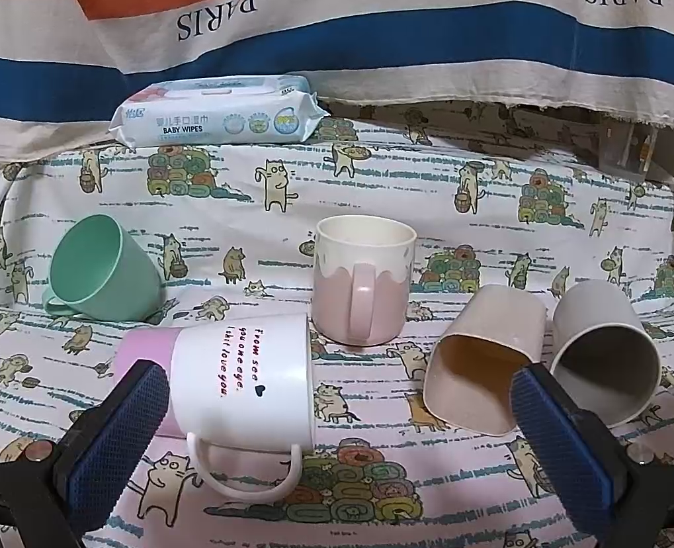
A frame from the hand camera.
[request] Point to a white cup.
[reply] 240,384
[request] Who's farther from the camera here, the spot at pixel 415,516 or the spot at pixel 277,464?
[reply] spot at pixel 277,464
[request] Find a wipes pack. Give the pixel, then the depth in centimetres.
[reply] 217,119, 35cm
